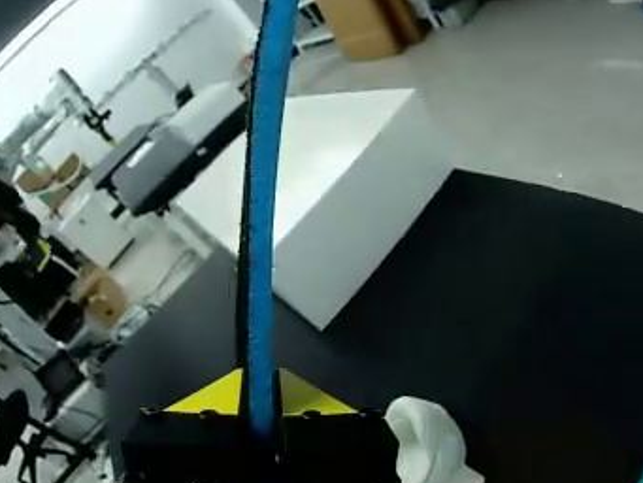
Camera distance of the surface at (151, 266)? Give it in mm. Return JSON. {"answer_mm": 2994}
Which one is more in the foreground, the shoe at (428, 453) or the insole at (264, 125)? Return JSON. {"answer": "insole"}
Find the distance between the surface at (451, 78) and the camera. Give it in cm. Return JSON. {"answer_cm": 235.5}
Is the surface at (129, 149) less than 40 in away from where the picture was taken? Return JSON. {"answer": false}
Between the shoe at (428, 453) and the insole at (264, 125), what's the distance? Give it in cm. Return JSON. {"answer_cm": 25.2}
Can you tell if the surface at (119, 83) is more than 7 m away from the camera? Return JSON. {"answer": false}
